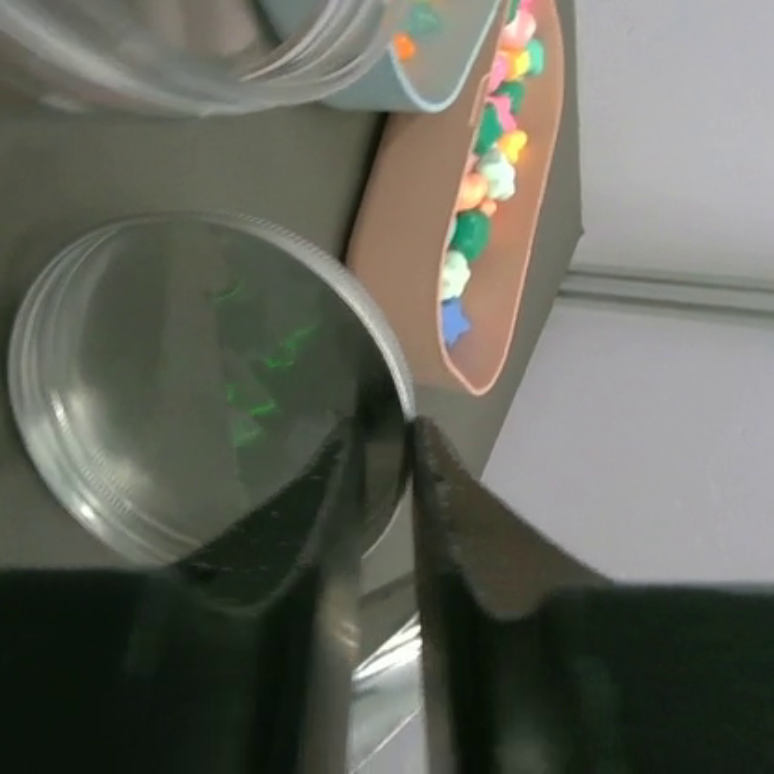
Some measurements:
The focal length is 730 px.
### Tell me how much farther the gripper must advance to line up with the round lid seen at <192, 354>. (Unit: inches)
Approx. 0.6 in.

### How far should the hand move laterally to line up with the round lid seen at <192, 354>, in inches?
Left 1.6 in.

